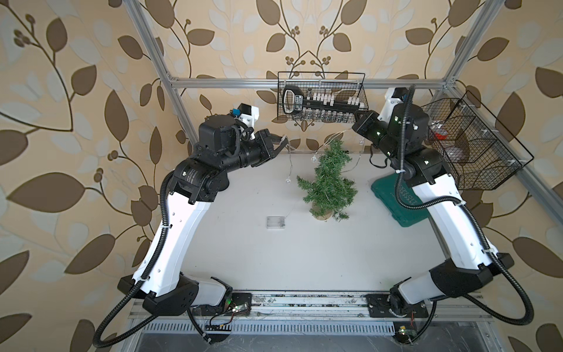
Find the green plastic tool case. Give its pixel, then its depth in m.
(382, 192), 1.014 m
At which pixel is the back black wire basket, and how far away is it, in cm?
(302, 97), 84.3 cm
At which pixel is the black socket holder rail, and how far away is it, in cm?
(294, 100), 86.1 cm
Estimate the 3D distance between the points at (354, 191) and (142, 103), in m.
0.851
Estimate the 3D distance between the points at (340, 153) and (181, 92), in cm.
79.1
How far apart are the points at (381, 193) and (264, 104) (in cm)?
69.3
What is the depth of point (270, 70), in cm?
91.5
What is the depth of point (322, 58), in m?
0.875
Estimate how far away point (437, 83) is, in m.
0.935
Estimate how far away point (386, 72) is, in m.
0.917
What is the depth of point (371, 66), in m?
0.894
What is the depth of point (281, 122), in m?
1.124
